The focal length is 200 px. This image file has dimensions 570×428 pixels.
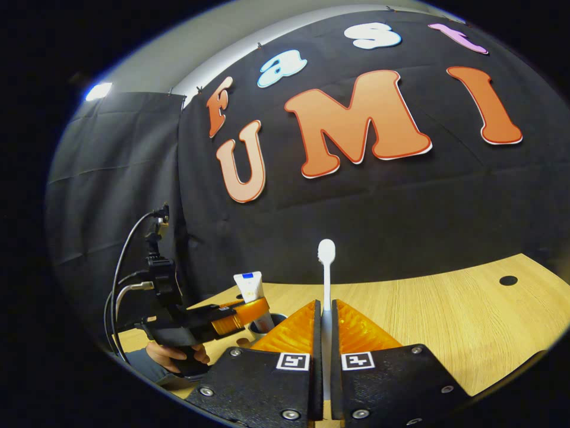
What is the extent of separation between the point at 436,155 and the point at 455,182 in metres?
0.085

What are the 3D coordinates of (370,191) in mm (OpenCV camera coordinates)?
(210, -65, 435)

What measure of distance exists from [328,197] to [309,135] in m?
0.210

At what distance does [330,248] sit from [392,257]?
389 mm

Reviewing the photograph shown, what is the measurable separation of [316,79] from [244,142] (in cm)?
37.2

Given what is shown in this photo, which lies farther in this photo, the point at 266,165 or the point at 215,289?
the point at 215,289

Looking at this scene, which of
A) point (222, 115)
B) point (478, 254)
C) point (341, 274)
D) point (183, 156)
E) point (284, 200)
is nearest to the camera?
point (478, 254)

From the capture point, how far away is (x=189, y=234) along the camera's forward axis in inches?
36.00

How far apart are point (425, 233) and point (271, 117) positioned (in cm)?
62.1

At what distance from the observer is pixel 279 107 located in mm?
551

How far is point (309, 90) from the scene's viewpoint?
47.0cm

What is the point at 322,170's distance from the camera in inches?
19.62

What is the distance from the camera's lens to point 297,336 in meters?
0.090

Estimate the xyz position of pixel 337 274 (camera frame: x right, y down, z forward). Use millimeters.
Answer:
(159, 215, 549)

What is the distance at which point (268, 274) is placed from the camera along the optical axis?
28.39 inches

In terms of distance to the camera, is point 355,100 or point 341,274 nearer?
point 355,100

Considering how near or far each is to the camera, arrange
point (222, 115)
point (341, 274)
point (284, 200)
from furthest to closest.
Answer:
point (222, 115) → point (284, 200) → point (341, 274)

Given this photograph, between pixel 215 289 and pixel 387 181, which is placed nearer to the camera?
pixel 387 181

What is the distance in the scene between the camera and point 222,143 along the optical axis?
2.502ft

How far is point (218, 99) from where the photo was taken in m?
0.775

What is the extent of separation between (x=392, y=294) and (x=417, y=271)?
11.1 centimetres

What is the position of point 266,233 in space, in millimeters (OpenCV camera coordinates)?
(-69, 78, 683)

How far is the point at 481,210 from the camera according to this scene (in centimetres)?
26.4
